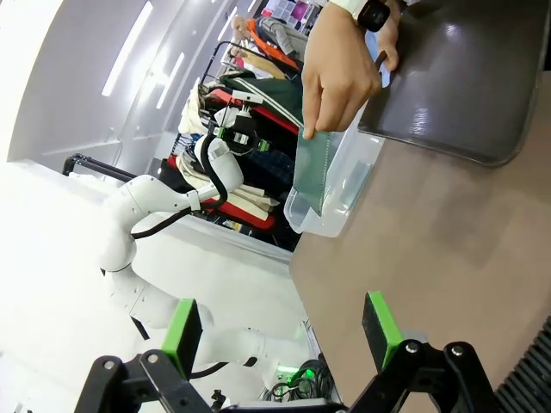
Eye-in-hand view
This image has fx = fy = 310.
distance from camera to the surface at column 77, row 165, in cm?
approximately 189.3 centimetres
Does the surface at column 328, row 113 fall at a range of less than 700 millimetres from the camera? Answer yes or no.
yes
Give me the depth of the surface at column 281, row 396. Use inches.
approximately 31.1 inches
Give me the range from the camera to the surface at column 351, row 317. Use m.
approximately 0.542 metres
